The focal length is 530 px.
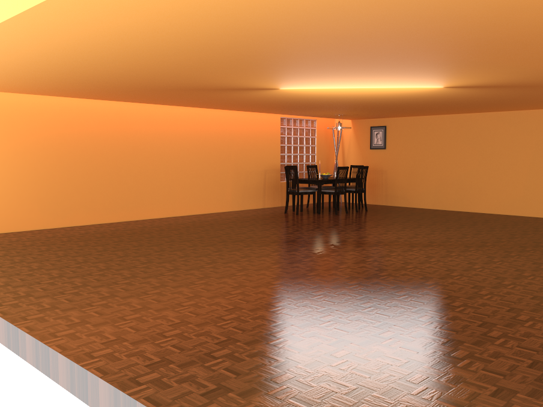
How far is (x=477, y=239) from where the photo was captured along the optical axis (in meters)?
6.27

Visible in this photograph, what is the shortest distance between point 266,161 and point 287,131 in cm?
82

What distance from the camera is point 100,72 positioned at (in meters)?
4.73

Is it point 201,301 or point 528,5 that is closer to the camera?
point 528,5

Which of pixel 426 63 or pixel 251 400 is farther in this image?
pixel 426 63

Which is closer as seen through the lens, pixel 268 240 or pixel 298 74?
pixel 298 74

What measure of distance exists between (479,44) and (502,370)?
212 cm

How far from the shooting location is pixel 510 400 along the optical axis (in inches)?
85.0

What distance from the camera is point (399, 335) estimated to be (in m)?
2.93

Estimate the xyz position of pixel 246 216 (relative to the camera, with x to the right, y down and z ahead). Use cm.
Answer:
(-40, 21, 861)

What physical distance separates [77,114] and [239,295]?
4.67m

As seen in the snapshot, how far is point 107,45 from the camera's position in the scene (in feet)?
11.6

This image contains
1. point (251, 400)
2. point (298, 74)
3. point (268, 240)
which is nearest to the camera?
point (251, 400)

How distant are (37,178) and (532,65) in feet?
19.2

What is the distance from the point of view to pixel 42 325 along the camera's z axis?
3.08 m

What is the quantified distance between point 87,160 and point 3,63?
3.27 meters

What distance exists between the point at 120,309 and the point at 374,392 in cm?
182

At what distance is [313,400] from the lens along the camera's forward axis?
7.06 ft

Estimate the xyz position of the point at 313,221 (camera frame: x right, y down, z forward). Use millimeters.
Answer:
(620, 272, 7924)

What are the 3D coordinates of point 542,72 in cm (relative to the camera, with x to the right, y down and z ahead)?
(240, -116, 474)

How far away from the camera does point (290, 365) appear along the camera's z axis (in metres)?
2.50

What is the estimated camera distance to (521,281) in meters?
4.19

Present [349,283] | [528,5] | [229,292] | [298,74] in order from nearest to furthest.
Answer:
[528,5]
[229,292]
[349,283]
[298,74]
